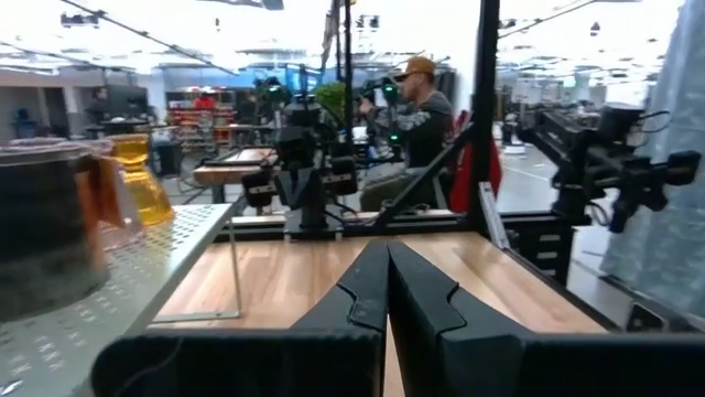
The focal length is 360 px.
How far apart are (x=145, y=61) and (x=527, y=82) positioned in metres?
4.295

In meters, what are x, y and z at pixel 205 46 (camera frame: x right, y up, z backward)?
(-1.707, 1.767, -4.050)

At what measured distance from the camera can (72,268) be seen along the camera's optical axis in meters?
0.214

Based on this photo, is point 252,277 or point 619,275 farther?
point 619,275

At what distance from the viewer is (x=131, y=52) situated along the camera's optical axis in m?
3.976

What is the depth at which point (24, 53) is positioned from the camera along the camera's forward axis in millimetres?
3783

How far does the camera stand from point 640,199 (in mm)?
681

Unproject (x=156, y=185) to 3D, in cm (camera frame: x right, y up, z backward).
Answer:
(-22.1, 1.8, -39.7)

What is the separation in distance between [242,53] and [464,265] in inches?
165.12

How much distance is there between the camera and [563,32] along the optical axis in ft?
11.981

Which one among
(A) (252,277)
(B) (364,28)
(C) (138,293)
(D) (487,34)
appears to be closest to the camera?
(C) (138,293)

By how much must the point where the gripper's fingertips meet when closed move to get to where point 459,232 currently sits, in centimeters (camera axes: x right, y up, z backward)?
(22.5, -4.9, -68.9)

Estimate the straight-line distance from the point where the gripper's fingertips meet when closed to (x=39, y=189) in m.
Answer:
0.209

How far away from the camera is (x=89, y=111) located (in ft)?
12.793

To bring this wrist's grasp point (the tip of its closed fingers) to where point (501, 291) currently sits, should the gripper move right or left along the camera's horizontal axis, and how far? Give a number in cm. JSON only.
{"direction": "right", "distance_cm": 20.7}

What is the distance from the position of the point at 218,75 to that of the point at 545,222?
4.231 metres

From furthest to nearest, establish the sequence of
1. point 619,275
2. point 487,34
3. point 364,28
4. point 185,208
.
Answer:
point 364,28
point 619,275
point 487,34
point 185,208

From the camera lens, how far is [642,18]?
3.253 metres

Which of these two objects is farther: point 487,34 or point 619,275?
point 619,275

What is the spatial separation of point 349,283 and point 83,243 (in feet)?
0.724

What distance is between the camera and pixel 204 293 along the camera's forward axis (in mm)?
532

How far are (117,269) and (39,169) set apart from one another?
95 mm

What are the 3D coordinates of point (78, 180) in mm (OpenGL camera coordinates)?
(-170, 13, -217)

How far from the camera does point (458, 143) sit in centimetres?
75.7

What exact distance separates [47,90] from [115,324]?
4.936 metres

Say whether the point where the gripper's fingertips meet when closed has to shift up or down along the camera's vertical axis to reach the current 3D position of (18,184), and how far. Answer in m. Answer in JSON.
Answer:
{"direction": "up", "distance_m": 0.028}
